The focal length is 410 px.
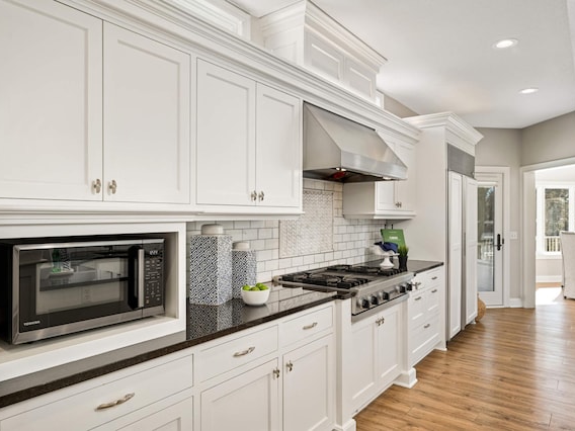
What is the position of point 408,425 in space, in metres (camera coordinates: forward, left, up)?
(2.81, -0.83, -1.45)

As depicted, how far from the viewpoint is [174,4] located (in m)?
1.79

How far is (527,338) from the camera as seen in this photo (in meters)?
4.79

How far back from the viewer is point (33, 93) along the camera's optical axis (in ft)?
4.60

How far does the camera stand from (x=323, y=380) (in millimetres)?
2498

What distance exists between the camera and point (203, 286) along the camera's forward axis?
2.32 metres

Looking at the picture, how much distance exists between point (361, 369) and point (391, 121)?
2.25 m

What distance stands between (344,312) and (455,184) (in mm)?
2703

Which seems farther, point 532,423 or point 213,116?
point 532,423

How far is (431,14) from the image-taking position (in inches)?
115

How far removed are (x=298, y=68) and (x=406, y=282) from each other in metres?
1.99

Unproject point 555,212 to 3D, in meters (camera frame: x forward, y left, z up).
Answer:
(8.84, -5.84, 0.06)

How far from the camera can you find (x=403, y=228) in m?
4.66

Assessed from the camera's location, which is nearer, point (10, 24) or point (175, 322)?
point (10, 24)

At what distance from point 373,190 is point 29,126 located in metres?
2.89

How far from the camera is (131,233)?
173 centimetres

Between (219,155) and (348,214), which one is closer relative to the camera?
(219,155)

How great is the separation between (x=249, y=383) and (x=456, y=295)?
11.3 ft

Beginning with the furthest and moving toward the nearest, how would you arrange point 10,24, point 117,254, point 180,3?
point 180,3
point 117,254
point 10,24

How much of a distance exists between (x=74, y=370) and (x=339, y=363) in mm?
1668

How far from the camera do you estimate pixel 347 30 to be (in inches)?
127

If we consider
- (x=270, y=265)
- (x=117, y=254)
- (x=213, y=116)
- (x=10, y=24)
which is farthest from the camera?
(x=270, y=265)

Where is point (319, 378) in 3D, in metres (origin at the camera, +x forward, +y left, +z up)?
(2.46, -0.19, -0.98)
